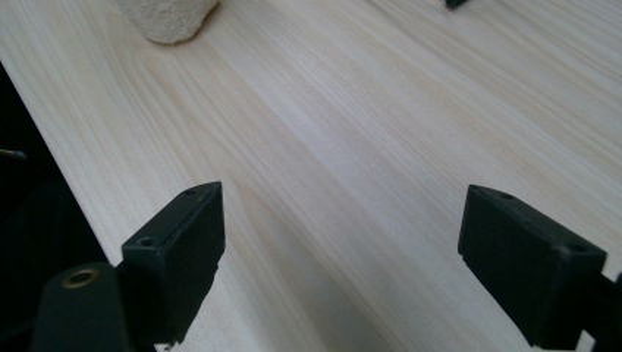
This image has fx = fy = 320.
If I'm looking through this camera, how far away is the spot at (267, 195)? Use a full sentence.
From the viewpoint of this photo, the spot at (267, 195) is 156 mm away.

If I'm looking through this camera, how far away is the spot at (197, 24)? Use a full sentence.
From the viewpoint of this photo, the spot at (197, 24) is 194 mm away.

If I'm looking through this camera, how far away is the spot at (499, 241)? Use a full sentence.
From the viewpoint of this photo, the spot at (499, 241) is 80 mm away.

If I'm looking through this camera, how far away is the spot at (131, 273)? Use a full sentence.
From the viewpoint of this photo, the spot at (131, 273) is 63 mm away.

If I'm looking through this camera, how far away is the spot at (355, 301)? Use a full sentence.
From the viewpoint of this photo, the spot at (355, 301) is 135 mm away.

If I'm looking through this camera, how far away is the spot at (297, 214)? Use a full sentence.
From the viewpoint of this photo, the spot at (297, 214) is 151 mm away.

